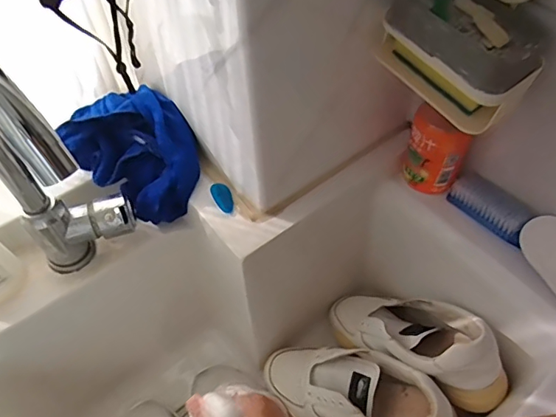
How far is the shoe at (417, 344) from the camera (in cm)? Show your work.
Edges: (335, 302), (507, 395)
Actual size across the view ≈ 23.0 cm
Apparent size = √((507 - 335)² + (395 - 302)²) = 196 px
Focal length ≈ 490 px
Distance from the camera = focal length × actual size / apparent size = 490 × 23.0 / 196 = 57.5 cm
